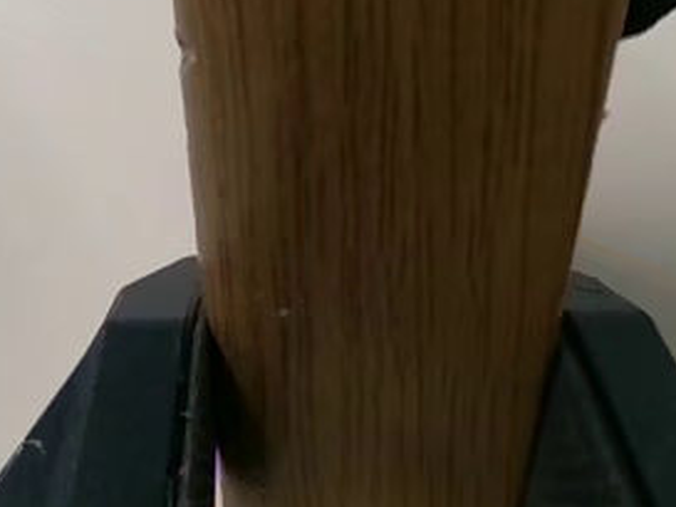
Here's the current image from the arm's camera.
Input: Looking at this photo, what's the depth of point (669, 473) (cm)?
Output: 6.6 centimetres
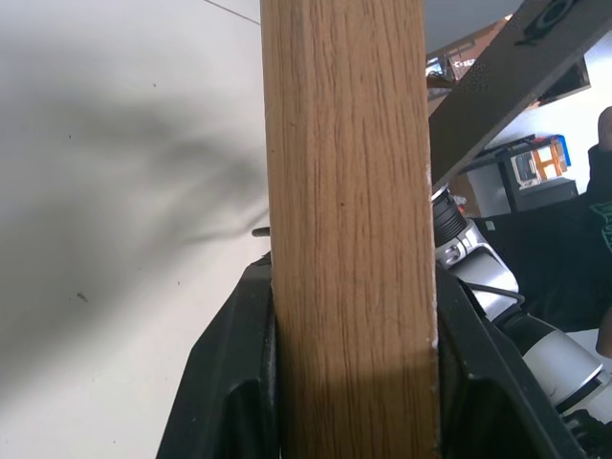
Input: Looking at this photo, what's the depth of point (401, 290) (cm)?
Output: 6.6 centimetres
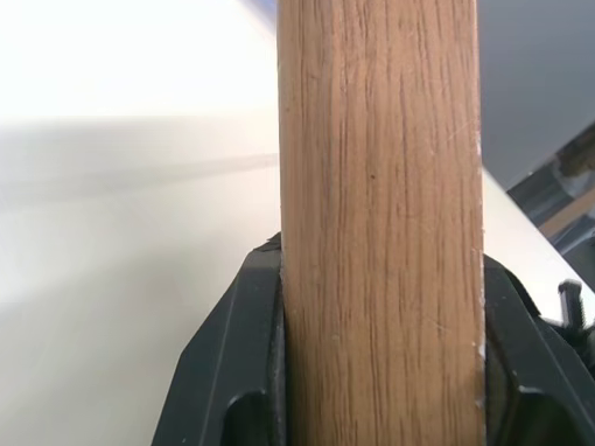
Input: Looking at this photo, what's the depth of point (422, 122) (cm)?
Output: 6.4 centimetres
